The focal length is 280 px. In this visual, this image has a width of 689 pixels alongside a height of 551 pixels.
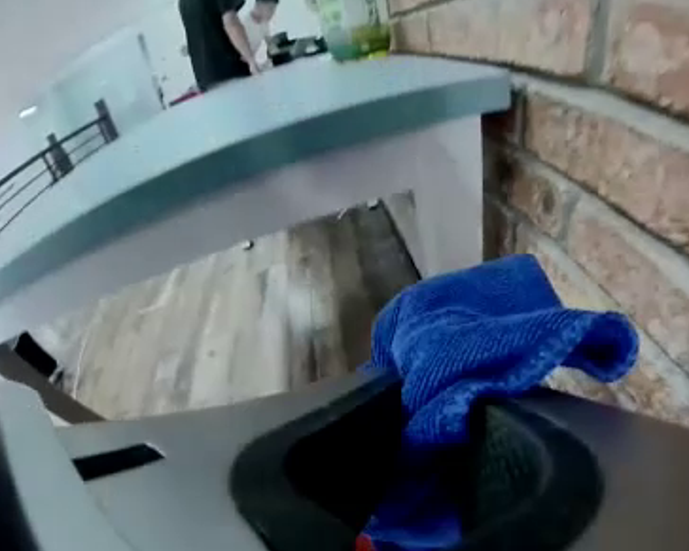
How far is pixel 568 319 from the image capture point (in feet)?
0.233

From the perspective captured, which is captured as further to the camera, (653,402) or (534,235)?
(534,235)

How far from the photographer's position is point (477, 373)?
8.2cm

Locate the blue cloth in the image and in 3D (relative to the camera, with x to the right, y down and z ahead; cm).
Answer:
(491,334), at (4.5, 2.0, 8.3)

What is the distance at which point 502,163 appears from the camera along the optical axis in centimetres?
20.1

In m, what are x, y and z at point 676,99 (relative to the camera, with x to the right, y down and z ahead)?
(0.123, -0.063, 0.047)

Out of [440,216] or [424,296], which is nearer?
[424,296]

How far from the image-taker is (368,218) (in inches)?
55.09

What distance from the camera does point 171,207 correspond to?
0.576ft

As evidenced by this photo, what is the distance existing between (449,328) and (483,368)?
1.8cm

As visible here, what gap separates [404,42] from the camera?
316mm

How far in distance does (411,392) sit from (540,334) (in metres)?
0.046

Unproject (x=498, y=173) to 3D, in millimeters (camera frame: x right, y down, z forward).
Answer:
(132, -88, 212)

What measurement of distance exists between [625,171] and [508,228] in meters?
0.145

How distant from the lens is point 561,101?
0.111 m

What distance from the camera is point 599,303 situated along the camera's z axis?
0.460ft

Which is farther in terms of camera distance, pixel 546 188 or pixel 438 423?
pixel 546 188

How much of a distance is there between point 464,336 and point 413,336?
20 mm
